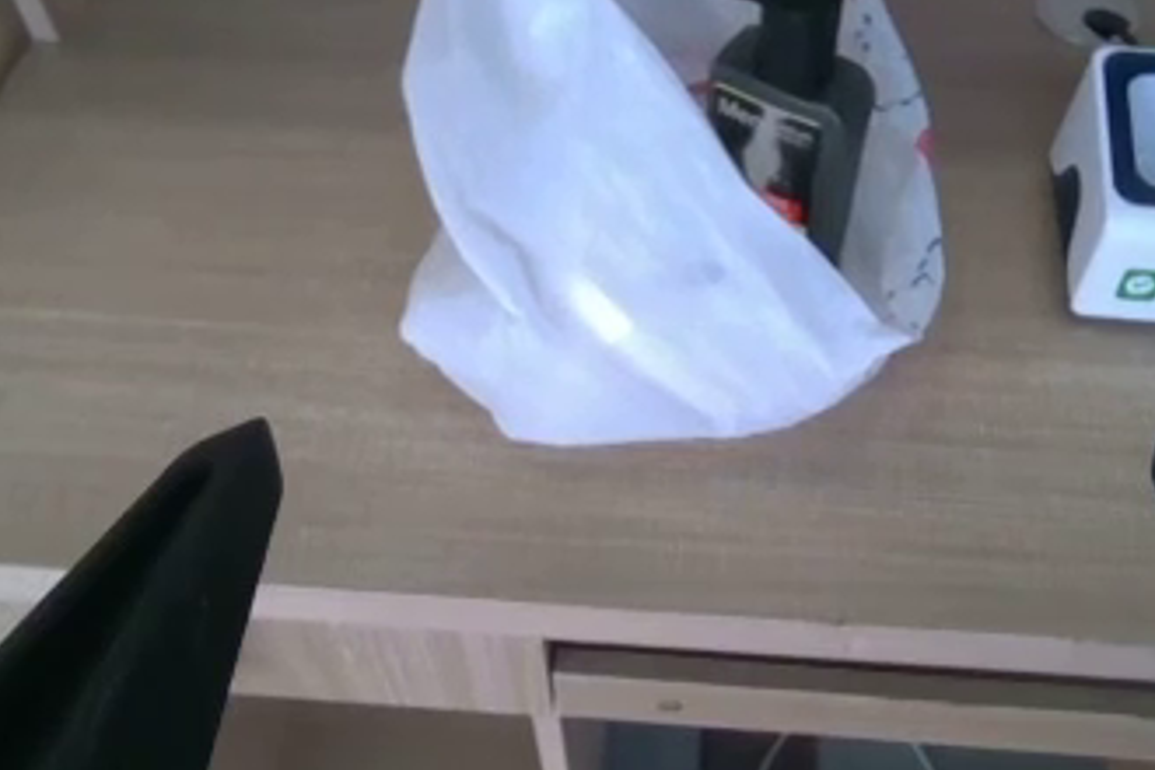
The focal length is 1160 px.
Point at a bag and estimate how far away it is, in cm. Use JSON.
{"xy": [631, 309], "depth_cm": 42.1}
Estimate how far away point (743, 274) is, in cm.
40.7
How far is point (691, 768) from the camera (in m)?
1.10
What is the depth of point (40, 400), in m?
0.48
